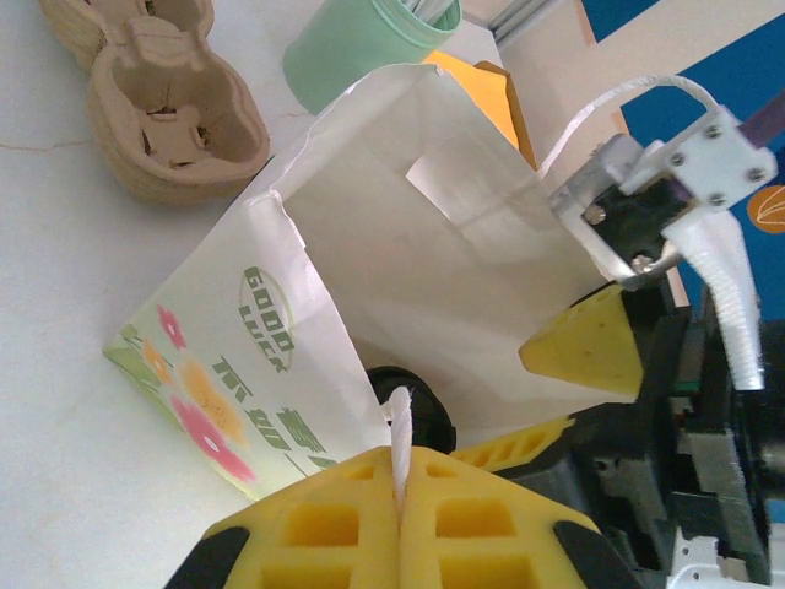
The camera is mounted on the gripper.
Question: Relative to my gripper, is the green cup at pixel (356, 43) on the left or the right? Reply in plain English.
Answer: The green cup at pixel (356, 43)? left.

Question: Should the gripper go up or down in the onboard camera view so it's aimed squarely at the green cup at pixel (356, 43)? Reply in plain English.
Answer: Up, in the camera frame.

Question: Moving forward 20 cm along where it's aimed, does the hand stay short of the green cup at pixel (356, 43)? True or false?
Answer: true

